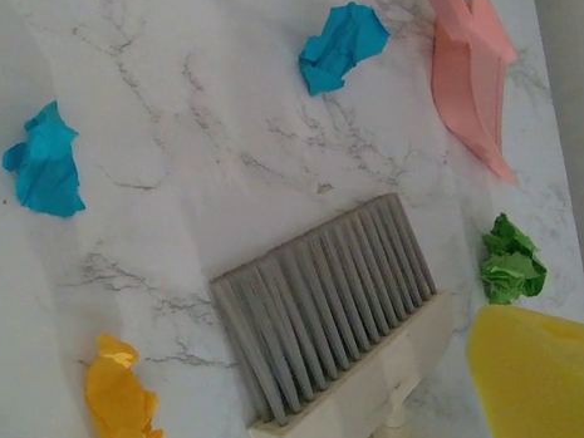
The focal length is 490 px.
If a tool must reach the green scrap at (513, 272) from the side not facing the blue scrap at (47, 187), is that right or left, from the camera's view? right
If the two objects were slid sideways until they lined up along the camera's line of sight, which would be blocked from view, the blue scrap at (47, 187) or the pink dustpan? the pink dustpan
Which direction would be a mistaken instruction for sliding from the pink dustpan over to the blue scrap at (47, 187) in this image, right or left? right
Suppose the arm on whichever side of the frame is closer handles the pink dustpan. Is that the right-side arm? yes
Is the claim 'the pink dustpan is nearer the camera than the blue scrap at (47, 187)' false? yes
To push the green scrap at (513, 272) off the farther of the photo's left and right edges, which side of it do I poke, left or right? right
